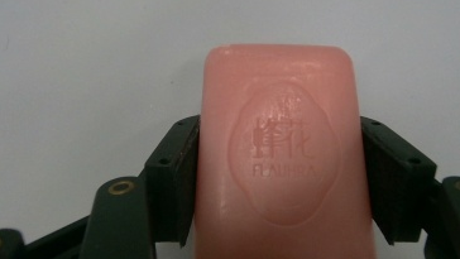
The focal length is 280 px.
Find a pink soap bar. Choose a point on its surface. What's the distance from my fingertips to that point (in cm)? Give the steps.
Where the fingertips would meet: pixel (269, 138), depth ≈ 11.4 cm
Pink soap bar: pixel (282, 212), depth ≈ 6.9 cm
Ahead = object depth - fingertip depth = 6.9 - 11.4 = -4.5 cm
Right of the fingertips ≈ -0.1 cm
Down from the fingertips ≈ 1.6 cm
Total distance = √(ahead² + right² + down²) = √((-4.5)² + (-0.1)² + 1.6²) = 4.8 cm
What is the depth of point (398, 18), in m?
0.130
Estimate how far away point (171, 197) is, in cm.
6.7
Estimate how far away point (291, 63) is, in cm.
7.9
